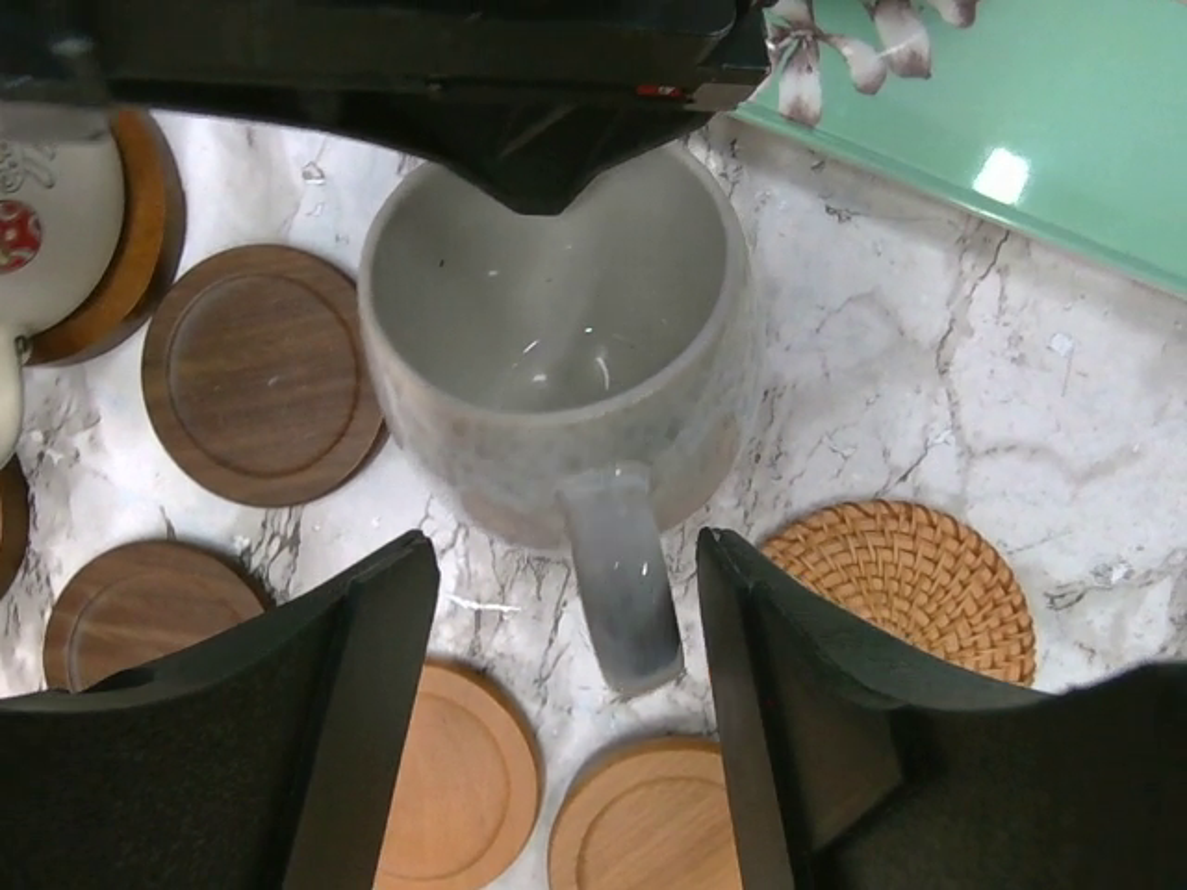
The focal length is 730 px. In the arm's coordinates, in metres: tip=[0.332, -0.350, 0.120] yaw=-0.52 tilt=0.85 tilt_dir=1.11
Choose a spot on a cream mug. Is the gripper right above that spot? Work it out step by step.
Cream mug: pixel (60, 190)
Spot straight below the gripper: (597, 500)
Gap right in the picture ≈ -0.156 m
Gap up in the picture ≈ 0.095 m
Picture right, in the arm's axes = (cos(yaw), sin(yaw)) = (cos(-0.52), sin(-0.52)) = (0.868, -0.497)
Picture up, in the arm's axes = (-sin(yaw), cos(yaw)) = (0.497, 0.868)
Move = gap right × picture right + gap up × picture up = -0.156 × (0.868, -0.497) + 0.095 × (0.497, 0.868) = (-0.088, 0.160) m
Goal = tip + move = (0.332, -0.350) + (-0.088, 0.160) = (0.244, -0.190) m
Distance to move = √((-0.088)² + 0.160²) = 0.183 m
Lined up (within 0.02 m)? 0.183 ≥ 0.02, so no
